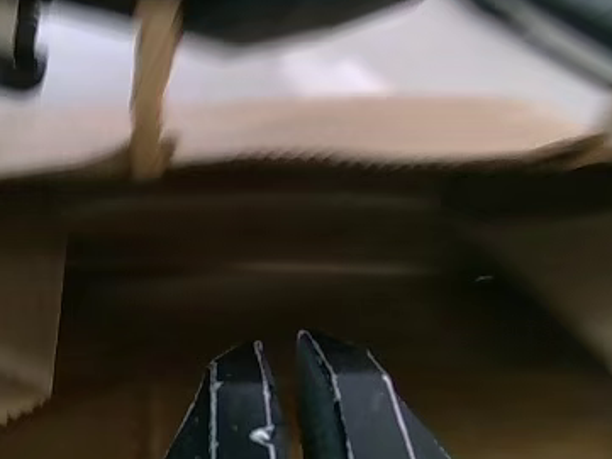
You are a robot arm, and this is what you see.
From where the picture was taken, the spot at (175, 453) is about 67 millimetres away.
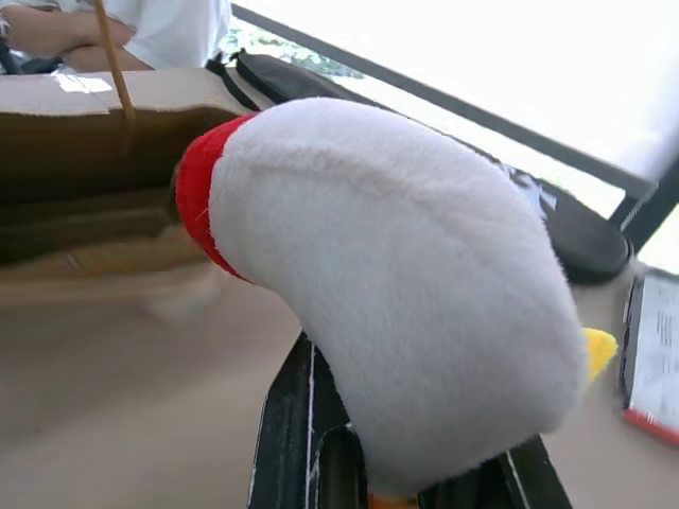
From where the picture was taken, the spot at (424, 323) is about 52 millimetres away.
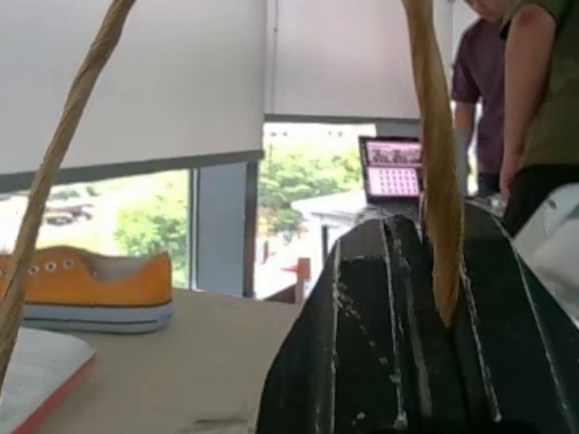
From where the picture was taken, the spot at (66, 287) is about 655 millimetres away.
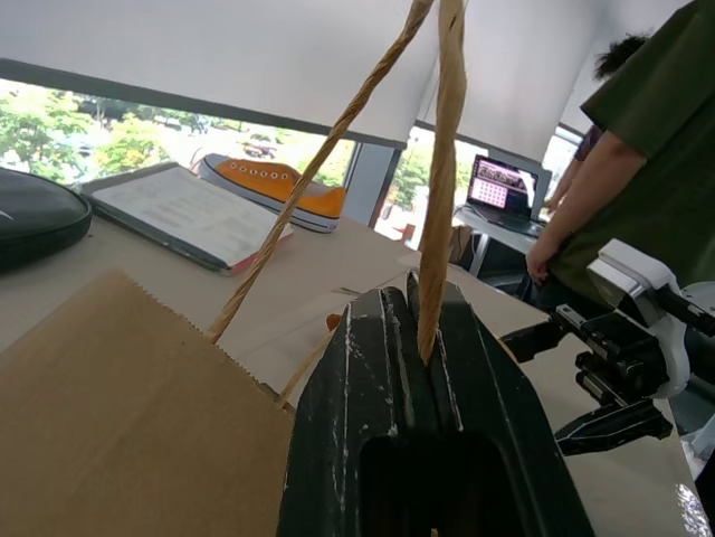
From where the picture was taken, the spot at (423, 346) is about 67 millimetres away.
